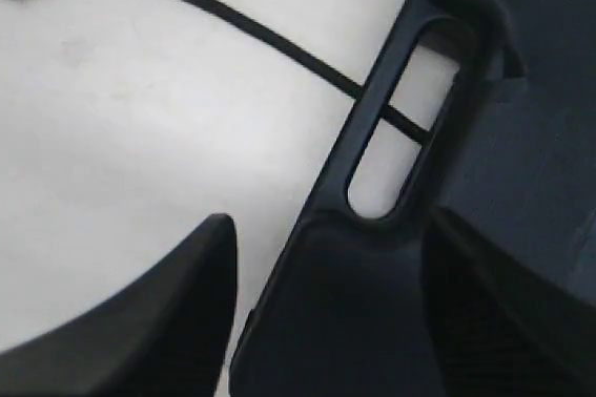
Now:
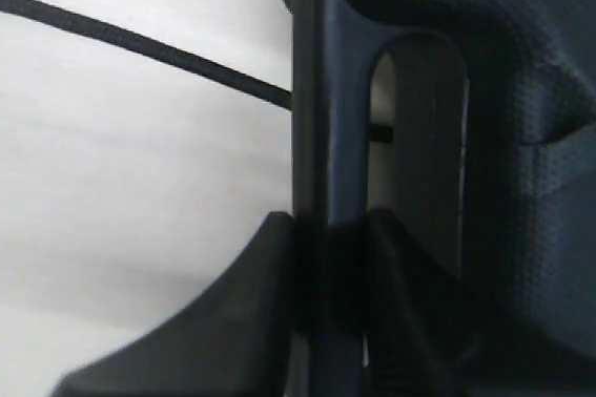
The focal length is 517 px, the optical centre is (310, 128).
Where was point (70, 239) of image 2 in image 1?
[185, 164]
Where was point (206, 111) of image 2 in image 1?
[301, 86]
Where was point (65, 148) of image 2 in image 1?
[196, 96]
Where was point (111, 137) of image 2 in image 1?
[229, 93]
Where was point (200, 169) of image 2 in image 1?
[289, 128]
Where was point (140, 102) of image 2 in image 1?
[254, 72]
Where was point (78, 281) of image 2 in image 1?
[184, 197]
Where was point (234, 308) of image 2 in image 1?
on the gripper
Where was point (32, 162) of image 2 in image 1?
[171, 102]
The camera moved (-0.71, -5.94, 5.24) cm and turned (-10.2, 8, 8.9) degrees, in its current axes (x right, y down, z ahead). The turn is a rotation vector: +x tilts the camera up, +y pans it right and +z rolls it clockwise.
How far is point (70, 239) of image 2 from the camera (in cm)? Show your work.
Match in image 1: (185, 164)
Lens distortion: small
Corrected for the turn = (185, 164) rotated by (10.2, -8, -8.9) degrees = (106, 97)
Parallax in y = 97 - 239 = -142 px
Pixels from centre = 97 - 128 = -31 px
Depth = (focal length * move down - pixels from centre * move ahead) / parallax = (517 * (-5.94) - (-31) * 5.24) / (-142) = (-3070.98 - (-162.44)) / (-142) = -2908.54 / (-142) = 20.5 cm
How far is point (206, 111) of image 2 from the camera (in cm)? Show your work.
Match in image 1: (301, 86)
Lens distortion: small
Corrected for the turn = (301, 86) rotated by (10.2, -8, -8.9) degrees = (213, -2)
Parallax in y = -2 - 111 = -113 px
Pixels from centre = -2 - 128 = -130 px
Depth = (focal length * move down - pixels from centre * move ahead) / parallax = (517 * (-5.94) - (-130) * 5.24) / (-113) = (-3070.98 - (-681.2)) / (-113) = -2389.78 / (-113) = 21.1 cm
